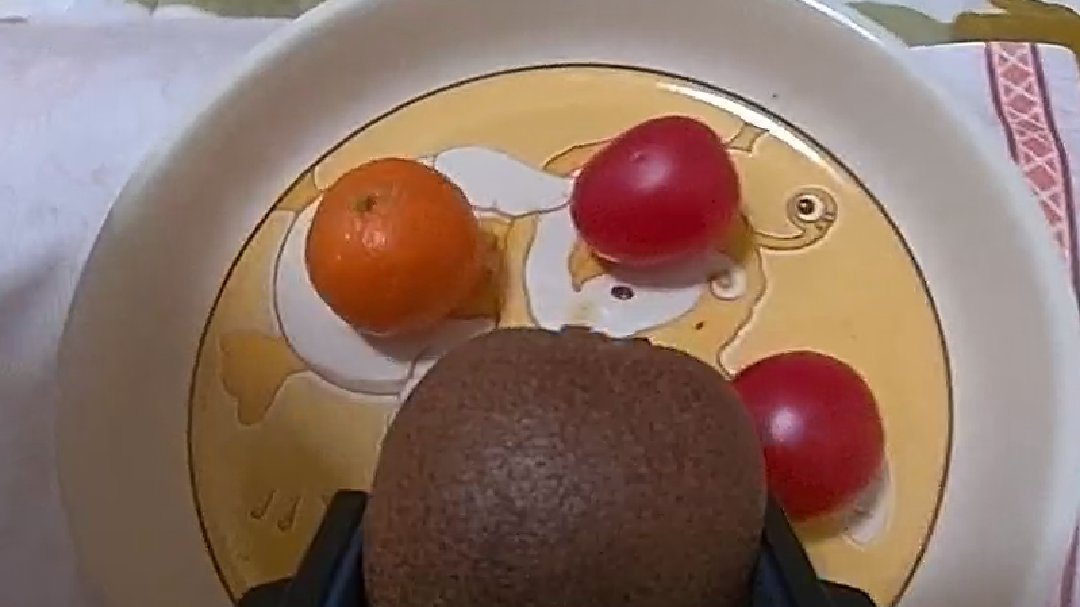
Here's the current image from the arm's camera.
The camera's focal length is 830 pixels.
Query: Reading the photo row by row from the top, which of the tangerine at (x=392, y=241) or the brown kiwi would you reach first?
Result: The tangerine.
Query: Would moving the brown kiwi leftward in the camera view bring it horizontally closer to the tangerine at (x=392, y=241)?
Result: Yes.
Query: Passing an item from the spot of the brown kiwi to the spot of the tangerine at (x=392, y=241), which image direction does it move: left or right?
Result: Left.
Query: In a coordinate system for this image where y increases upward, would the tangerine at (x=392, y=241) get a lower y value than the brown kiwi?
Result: No.
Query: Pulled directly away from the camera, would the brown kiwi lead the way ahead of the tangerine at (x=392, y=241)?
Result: No.
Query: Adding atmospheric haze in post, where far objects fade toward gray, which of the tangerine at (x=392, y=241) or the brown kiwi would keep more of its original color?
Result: The brown kiwi.
